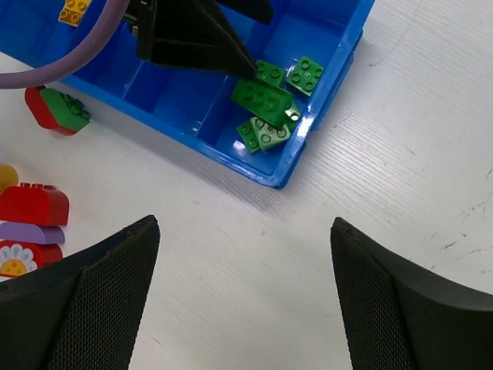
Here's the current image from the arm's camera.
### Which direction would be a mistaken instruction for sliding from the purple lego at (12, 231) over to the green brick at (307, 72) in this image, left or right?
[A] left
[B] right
A

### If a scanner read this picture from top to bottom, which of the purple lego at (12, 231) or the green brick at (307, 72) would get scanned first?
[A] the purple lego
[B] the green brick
B

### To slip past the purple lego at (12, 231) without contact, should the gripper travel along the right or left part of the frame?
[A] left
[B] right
B

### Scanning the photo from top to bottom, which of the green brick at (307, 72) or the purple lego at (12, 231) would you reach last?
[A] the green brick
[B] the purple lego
B

